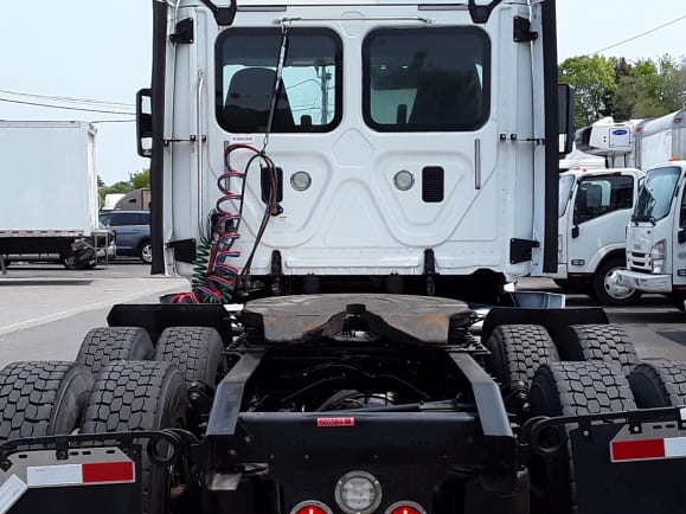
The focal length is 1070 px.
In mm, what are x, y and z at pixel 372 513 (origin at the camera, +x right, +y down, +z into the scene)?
(95, 821, 3391)

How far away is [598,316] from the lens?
5.26m

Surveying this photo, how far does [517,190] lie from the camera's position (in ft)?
20.0

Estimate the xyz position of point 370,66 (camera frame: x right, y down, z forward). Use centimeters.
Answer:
(15, -106, 601)

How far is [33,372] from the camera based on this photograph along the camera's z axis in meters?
3.80

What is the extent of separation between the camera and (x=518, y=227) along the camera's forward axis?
20.1 feet

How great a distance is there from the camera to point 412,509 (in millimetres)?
3395

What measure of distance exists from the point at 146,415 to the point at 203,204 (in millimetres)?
2702

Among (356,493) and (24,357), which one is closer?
(356,493)

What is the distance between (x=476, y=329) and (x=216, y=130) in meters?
1.87

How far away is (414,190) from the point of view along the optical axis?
239 inches

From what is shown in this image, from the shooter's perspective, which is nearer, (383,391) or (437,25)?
(383,391)

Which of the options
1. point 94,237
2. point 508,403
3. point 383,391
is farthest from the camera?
point 94,237

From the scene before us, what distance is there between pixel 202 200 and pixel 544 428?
130 inches

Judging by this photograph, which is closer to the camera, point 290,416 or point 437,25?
point 290,416

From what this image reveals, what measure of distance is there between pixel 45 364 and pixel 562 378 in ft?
6.17

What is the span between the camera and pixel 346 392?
453 cm

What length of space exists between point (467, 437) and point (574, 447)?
345mm

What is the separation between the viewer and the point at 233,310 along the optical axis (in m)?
5.68

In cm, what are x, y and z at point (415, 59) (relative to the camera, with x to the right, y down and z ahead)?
(40, -110, 603)

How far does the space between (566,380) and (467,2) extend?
3.06m

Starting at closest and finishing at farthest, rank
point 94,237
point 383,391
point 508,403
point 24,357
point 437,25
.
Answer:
point 508,403 < point 383,391 < point 437,25 < point 24,357 < point 94,237

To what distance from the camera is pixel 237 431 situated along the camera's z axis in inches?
134
